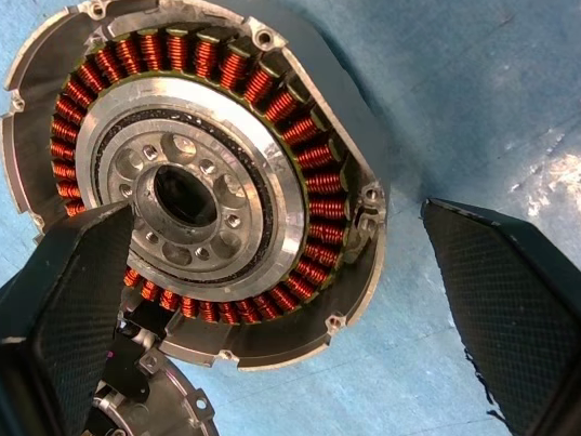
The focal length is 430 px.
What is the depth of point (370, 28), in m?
0.093
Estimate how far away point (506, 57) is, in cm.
8.7
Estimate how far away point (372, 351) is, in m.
0.135
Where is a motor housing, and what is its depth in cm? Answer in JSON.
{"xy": [192, 182], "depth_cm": 10.2}
